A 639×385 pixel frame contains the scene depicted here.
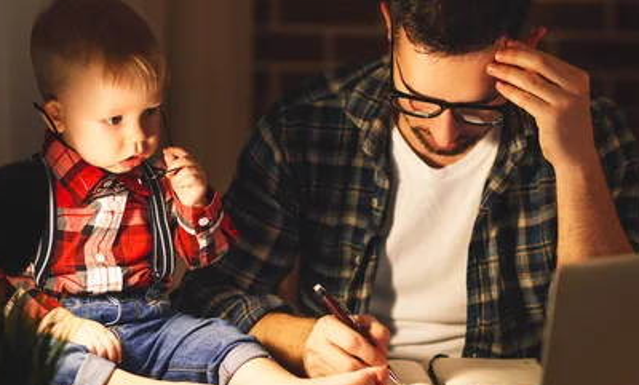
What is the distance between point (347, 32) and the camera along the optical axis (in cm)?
324

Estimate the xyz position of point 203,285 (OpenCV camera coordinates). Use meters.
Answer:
(-0.16, 0.13, 1.98)

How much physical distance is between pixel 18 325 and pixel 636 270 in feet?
1.81

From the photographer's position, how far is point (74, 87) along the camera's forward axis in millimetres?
1577

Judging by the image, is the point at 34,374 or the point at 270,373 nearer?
the point at 34,374

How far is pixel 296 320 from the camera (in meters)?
1.83

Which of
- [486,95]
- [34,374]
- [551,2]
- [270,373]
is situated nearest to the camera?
[34,374]

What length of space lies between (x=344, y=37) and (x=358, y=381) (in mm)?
1827

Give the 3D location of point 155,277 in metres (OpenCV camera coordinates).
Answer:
(-0.19, 0.10, 1.68)

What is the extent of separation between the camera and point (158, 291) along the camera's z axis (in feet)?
5.55

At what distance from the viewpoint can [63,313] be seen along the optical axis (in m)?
1.57

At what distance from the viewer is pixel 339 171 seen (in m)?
2.07

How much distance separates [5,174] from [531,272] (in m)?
0.91

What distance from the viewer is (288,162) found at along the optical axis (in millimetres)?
2062

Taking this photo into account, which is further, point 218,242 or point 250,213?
point 250,213

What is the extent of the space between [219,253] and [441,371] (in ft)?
0.97

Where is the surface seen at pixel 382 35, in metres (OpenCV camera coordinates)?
(0.14, -0.35, 3.22)

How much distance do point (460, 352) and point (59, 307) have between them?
0.66 metres

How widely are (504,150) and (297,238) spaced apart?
1.04ft

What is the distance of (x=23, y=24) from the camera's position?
6.15ft

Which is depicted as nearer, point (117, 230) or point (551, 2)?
point (117, 230)

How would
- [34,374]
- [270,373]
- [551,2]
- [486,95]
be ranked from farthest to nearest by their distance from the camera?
[551,2], [486,95], [270,373], [34,374]

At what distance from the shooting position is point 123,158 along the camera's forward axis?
1.60 m
